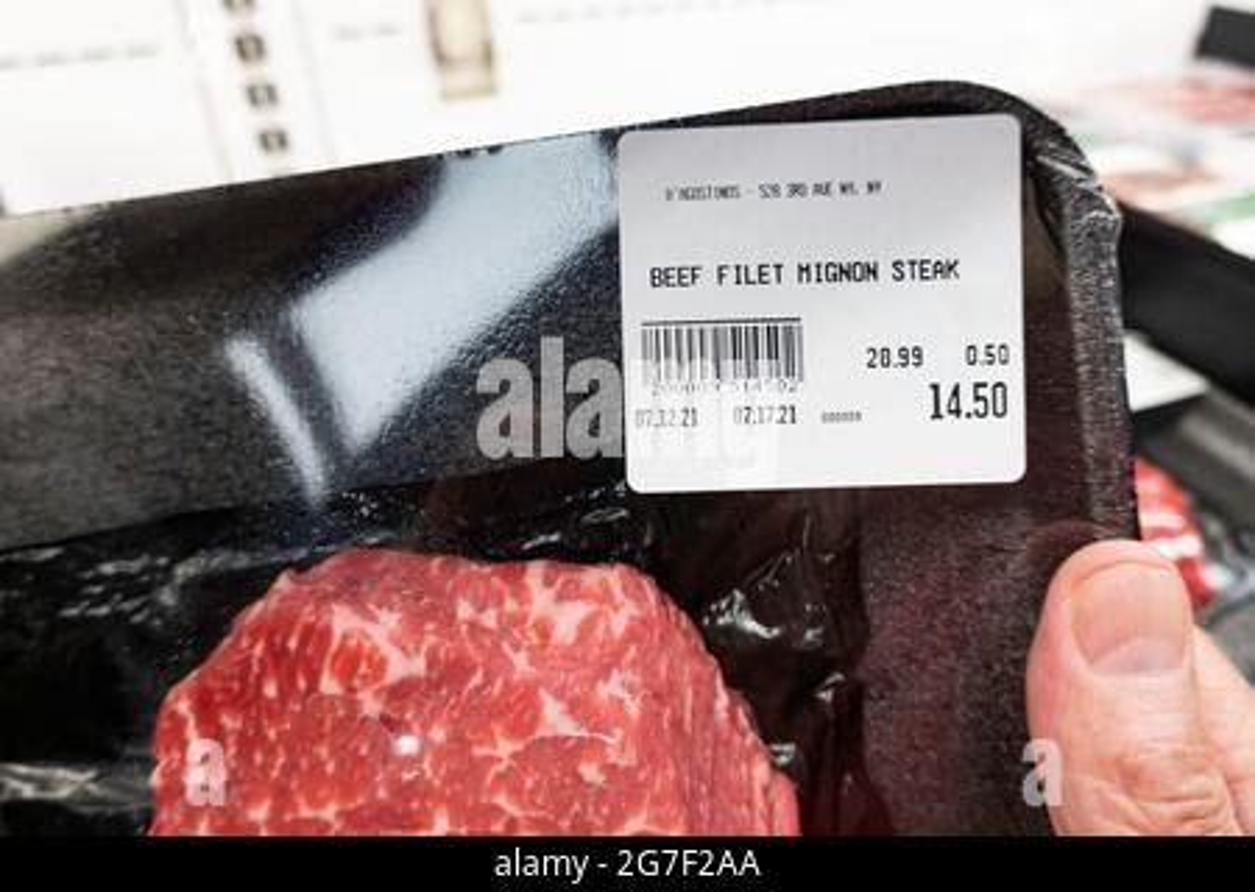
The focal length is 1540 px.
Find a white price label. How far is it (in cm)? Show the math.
Position in the image: (824, 305)
Opposite edges: (623, 327), (1022, 280)
Apparent span = sqrt((1022 - 623)^2 + (327 - 280)^2) = 402 px
Actual span ≈ 5.6 cm
Depth = focal length * actual span / apparent span = 1540 * 5.6 / 402 = 21.5 cm
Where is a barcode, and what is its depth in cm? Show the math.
Position in the image: (723, 352)
Opposite edges: (642, 355), (801, 349)
Apparent span = sqrt((801 - 642)^2 + (355 - 349)^2) = 159 px
Actual span ≈ 2.2 cm
Depth = focal length * actual span / apparent span = 1540 * 2.2 / 159 = 21.3 cm
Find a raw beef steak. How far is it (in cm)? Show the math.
Position in the image: (464, 712)
Opposite edges: (163, 706), (743, 712)
Apparent span = sqrt((743 - 163)^2 + (712 - 706)^2) = 580 px
Actual span ≈ 8.6 cm
Depth = focal length * actual span / apparent span = 1540 * 8.6 / 580 = 22.8 cm
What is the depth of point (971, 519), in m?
0.230
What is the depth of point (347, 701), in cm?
22.9
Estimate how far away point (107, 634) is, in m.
0.229
